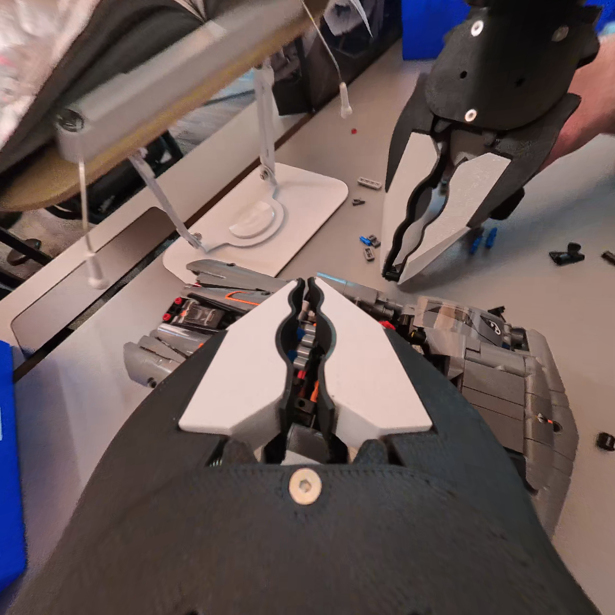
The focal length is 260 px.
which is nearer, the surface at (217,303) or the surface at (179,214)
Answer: surface at (217,303)
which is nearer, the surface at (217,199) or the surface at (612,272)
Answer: surface at (612,272)
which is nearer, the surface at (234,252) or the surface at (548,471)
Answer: surface at (548,471)
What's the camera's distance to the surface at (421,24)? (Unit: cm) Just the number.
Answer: 41.7
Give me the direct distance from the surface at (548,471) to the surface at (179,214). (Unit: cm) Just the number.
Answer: 46.8
